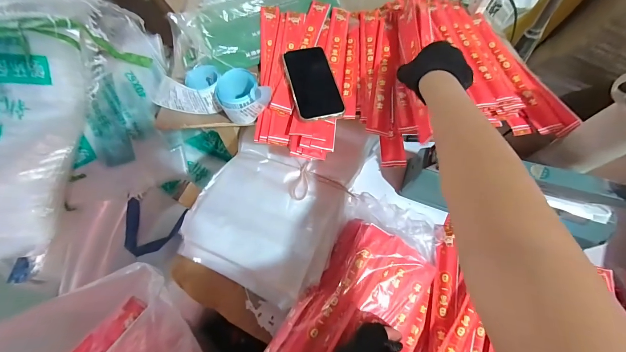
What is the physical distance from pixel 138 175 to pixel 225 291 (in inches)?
15.93

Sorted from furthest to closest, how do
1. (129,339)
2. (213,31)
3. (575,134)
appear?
1. (213,31)
2. (575,134)
3. (129,339)

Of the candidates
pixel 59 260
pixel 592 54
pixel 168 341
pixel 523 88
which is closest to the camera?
pixel 168 341

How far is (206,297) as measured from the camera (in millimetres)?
461

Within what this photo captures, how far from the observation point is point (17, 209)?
606 millimetres

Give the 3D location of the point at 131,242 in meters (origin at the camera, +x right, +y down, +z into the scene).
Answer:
(-0.424, 0.155, 0.652)

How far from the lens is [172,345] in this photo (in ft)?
1.19

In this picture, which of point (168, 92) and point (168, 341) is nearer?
point (168, 341)

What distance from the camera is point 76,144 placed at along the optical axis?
63.3 centimetres

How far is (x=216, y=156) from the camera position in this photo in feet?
2.43

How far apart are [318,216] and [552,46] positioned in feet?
3.47

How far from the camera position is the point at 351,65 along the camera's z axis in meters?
0.50

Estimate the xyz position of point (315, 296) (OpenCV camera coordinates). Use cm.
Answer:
(0.4, 18.0, 41.6)

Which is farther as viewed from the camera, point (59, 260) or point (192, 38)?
point (59, 260)

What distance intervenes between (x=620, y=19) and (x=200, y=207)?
1140mm

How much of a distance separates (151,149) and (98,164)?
114mm

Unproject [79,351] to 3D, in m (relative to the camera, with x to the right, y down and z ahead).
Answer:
(-0.346, 0.260, 0.413)

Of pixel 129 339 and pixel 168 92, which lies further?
pixel 168 92

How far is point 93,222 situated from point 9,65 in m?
0.38

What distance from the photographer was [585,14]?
0.85m

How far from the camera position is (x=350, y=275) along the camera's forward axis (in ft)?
1.38

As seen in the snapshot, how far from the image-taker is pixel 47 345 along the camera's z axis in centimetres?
42.1

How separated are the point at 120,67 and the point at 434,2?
74.6cm
